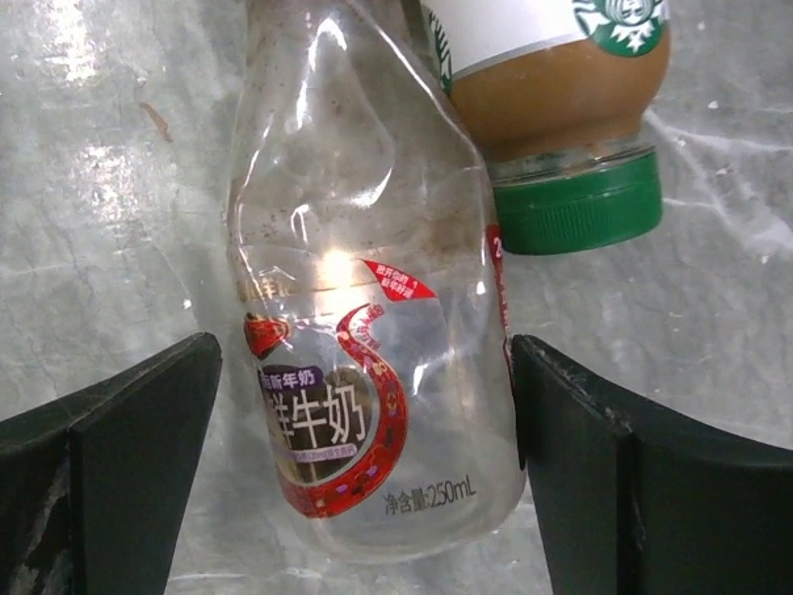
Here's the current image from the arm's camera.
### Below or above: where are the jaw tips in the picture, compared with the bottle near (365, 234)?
below

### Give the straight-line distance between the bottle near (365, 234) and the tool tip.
4.1 cm

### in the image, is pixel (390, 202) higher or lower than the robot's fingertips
higher

